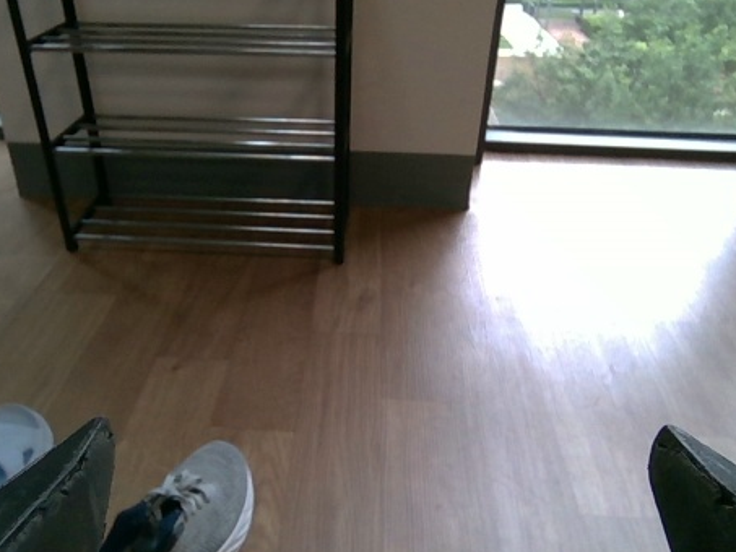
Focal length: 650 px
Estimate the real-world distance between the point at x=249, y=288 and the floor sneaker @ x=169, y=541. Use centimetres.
~53.4 centimetres.
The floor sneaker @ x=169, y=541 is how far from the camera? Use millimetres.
~552 millimetres.
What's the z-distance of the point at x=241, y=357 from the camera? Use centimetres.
~88.7 centimetres.
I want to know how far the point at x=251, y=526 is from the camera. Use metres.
~0.657 metres.
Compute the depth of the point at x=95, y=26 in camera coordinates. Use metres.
~1.066 metres.
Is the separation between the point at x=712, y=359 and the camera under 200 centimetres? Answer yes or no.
Yes.
